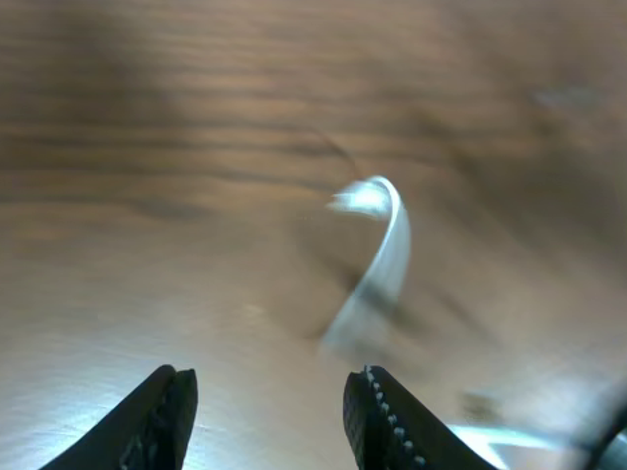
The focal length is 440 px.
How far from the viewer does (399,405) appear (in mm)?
77

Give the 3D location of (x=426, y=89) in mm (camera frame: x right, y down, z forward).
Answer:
(74, -97, 298)

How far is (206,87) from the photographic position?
222 millimetres

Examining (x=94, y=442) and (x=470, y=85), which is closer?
(x=94, y=442)

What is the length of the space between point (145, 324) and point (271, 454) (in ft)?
0.310

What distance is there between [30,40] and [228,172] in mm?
107

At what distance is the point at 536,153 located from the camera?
0.348 meters

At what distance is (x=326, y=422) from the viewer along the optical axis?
0.782 ft

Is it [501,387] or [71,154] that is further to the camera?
[501,387]

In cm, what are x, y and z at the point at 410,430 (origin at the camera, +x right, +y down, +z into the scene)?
(1.5, 3.0, 6.9)

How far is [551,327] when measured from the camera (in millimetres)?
338

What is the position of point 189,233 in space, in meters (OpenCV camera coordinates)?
(-0.061, -0.001, 0.210)

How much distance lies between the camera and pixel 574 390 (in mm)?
345

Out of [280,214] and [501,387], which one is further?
[501,387]

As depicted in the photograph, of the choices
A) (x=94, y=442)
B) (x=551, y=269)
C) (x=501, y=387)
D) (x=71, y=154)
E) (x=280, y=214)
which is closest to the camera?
(x=94, y=442)

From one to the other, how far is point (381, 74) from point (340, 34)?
0.036 meters

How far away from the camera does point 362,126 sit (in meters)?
0.269

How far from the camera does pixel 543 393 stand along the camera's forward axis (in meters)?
0.328

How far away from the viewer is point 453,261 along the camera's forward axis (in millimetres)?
295

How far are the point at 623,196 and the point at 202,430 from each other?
397 millimetres

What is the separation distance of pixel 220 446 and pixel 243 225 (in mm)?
110

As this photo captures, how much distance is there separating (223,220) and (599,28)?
395mm

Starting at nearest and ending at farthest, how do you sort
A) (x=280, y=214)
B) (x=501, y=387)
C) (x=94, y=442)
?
1. (x=94, y=442)
2. (x=280, y=214)
3. (x=501, y=387)
